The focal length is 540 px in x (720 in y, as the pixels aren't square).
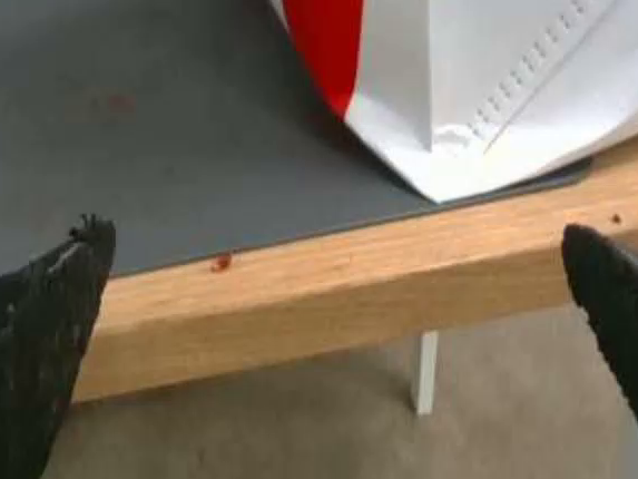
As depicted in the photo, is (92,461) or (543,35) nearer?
(543,35)

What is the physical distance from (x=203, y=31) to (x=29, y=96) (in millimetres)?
109

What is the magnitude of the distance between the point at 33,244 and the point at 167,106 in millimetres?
95

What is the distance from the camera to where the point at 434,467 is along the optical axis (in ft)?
3.354

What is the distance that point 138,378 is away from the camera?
18.4cm

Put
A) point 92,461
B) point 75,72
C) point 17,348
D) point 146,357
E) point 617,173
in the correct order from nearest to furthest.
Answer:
1. point 17,348
2. point 146,357
3. point 617,173
4. point 75,72
5. point 92,461

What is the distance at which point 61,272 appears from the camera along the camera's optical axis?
0.096m

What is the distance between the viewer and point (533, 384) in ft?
3.721

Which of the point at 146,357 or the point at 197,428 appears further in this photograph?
the point at 197,428

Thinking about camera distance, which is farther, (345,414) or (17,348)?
(345,414)

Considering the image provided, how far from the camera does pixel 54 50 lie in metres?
0.344

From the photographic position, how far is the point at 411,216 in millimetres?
203

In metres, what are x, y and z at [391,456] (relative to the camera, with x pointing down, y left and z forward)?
(0.310, -0.137, 1.044)

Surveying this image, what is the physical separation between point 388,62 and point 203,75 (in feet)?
0.425

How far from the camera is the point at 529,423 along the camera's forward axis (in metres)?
1.075

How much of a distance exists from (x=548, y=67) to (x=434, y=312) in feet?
0.264

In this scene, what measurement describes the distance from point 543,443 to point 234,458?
595 millimetres

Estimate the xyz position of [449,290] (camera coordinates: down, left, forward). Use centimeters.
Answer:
(1.3, -4.5, 19.1)

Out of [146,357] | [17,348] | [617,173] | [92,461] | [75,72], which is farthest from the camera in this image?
[92,461]

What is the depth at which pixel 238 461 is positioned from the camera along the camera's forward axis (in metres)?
1.050

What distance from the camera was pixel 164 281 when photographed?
188 millimetres

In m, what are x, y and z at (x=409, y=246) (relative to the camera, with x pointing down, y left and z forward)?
(0.002, -0.032, 0.193)

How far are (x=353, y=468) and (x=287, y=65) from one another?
83.5 cm
